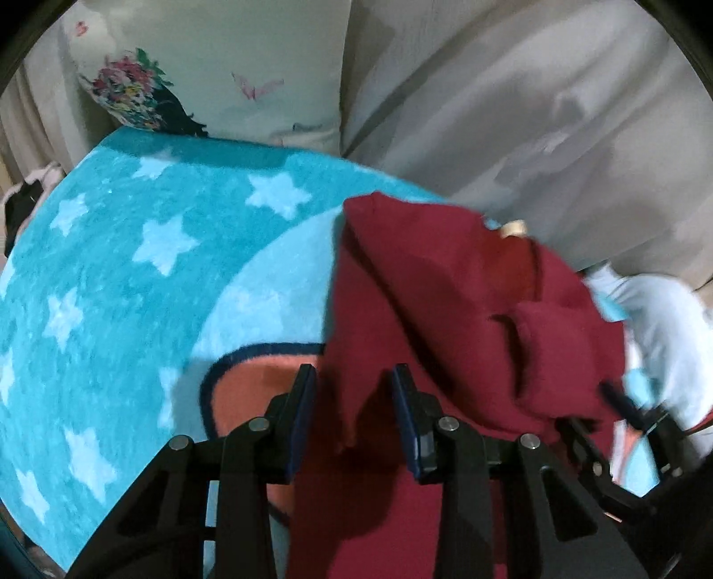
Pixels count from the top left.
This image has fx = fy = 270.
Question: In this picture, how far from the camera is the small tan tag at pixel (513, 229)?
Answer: Roughly 9.4 in from the viewpoint.

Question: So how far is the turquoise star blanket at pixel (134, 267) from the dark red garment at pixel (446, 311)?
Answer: I get 8.6 in.

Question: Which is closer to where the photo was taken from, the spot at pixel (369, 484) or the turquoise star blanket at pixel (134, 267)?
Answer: The spot at pixel (369, 484), I think.

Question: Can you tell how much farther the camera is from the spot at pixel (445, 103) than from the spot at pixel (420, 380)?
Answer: 2.3 in behind.

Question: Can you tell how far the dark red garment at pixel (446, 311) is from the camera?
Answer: 5.9 in, roughly.

